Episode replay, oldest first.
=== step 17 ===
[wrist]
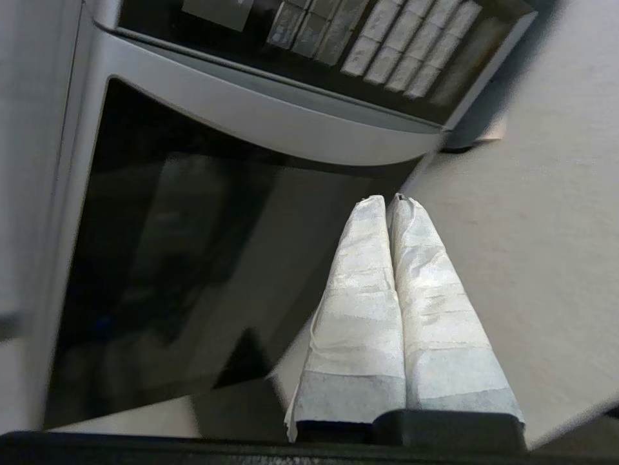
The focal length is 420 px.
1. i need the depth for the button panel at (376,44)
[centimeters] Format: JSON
{"estimate_cm": 23.6}
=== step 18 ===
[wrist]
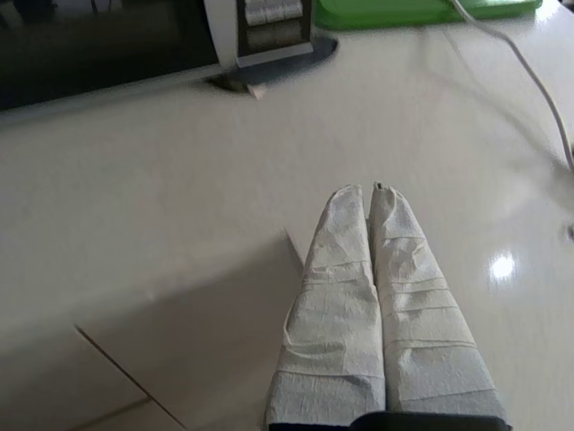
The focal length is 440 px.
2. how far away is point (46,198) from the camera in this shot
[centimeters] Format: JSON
{"estimate_cm": 48.4}
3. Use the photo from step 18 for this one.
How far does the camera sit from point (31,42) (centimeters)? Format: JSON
{"estimate_cm": 43.6}
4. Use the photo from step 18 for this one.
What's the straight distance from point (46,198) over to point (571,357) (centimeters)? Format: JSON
{"estimate_cm": 54.6}
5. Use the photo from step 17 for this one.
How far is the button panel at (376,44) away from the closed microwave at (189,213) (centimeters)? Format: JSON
{"estimate_cm": 15.5}
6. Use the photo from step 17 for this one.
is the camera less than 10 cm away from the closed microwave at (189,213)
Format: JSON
{"estimate": false}
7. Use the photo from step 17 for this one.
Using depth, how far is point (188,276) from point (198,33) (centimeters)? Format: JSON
{"estimate_cm": 17.9}
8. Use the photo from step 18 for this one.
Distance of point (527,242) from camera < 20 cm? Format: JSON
{"estimate": false}
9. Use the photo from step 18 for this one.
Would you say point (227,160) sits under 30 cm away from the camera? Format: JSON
{"estimate": false}
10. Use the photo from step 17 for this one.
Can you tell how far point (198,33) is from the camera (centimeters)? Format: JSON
{"estimate_cm": 19.6}
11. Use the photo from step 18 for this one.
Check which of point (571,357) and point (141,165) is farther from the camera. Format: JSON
{"estimate": "point (141,165)"}
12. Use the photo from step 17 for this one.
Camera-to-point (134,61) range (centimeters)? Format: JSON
{"estimate_cm": 19.3}
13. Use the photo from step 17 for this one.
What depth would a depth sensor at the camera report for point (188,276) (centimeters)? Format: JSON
{"estimate_cm": 31.9}
